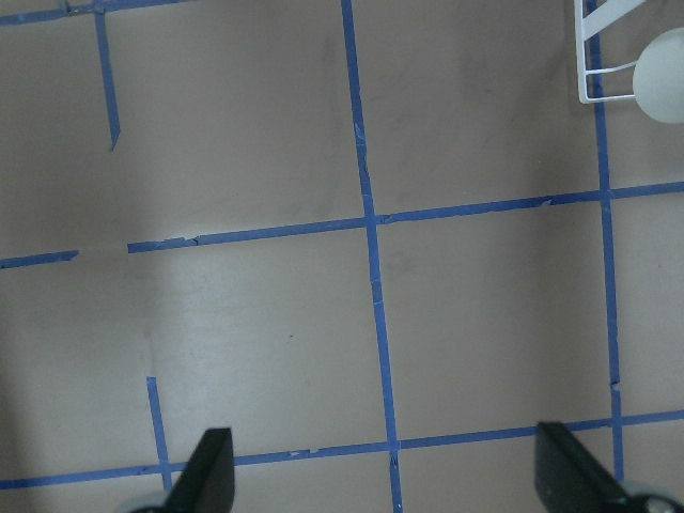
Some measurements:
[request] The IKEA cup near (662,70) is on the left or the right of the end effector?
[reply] Right.
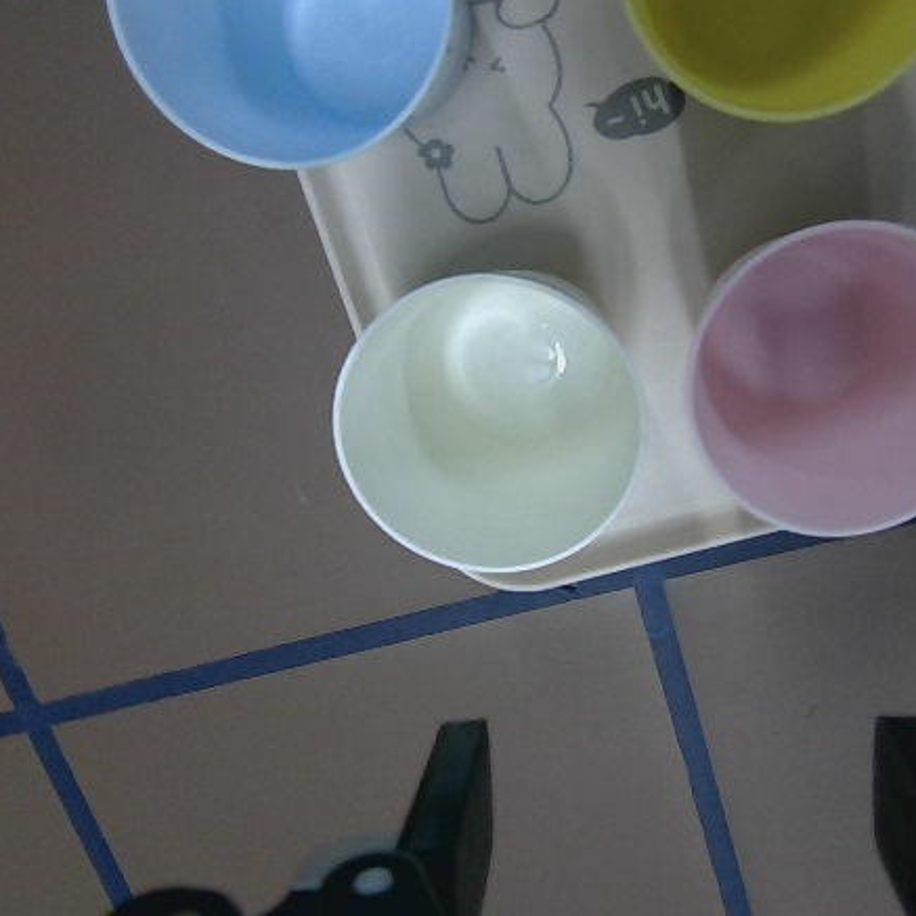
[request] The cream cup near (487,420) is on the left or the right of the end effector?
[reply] Left.
